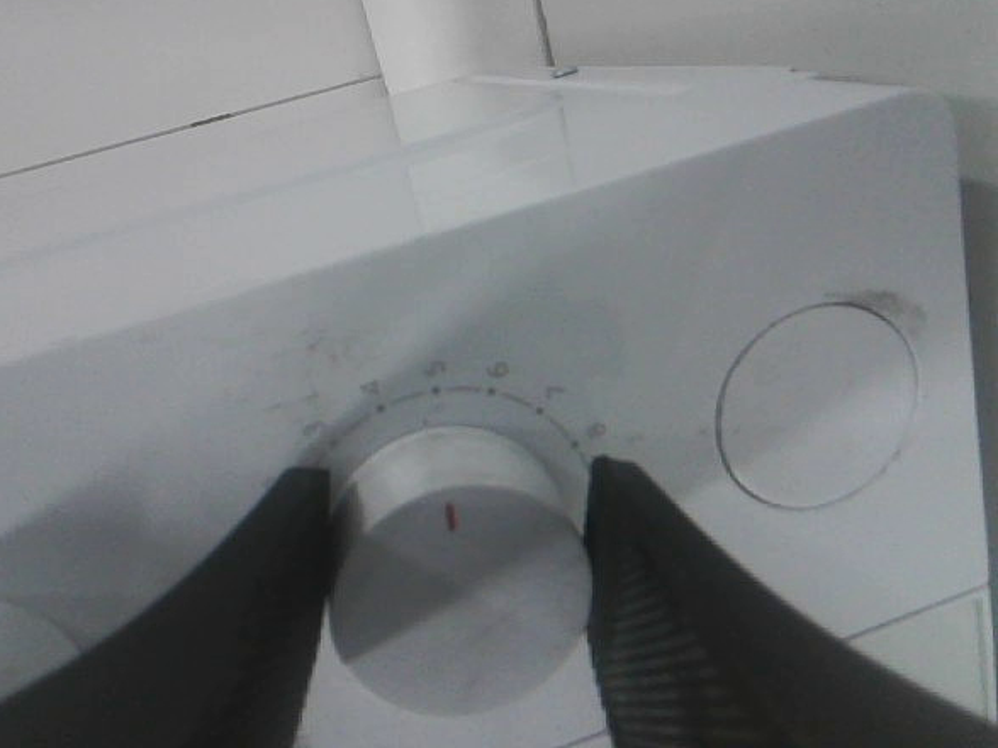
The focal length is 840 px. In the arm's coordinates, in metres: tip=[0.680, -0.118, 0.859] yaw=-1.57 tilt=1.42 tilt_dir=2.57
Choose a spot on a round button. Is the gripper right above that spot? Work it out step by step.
Round button: at (815, 407)
Going straight down, the gripper lands at: (455, 528)
Offset right in the picture: about -0.002 m
Offset up in the picture: about -0.011 m (measured in the arm's xy plane; from this camera angle, the point appears above the landing spot)
Picture right, in the arm's axes = (cos(yaw), sin(yaw)) = (cos(-1.57), sin(-1.57)) = (0.001, -1.000)
Picture up, in the arm's axes = (-sin(yaw), cos(yaw)) = (1.000, 0.001)
Move = offset right * picture right + offset up * picture up = -0.002 * (0.001, -1.000) + (-0.011) * (1.000, 0.001) = (-0.011, 0.002) m
Goal = tip + move = (0.680, -0.118) + (-0.011, 0.002) = (0.669, -0.116) m
Length of the move = sqrt((-0.011)^2 + 0.002^2) = 0.011 m
Lined up (within 0.02 m)? 0.011 < 0.02, so yes
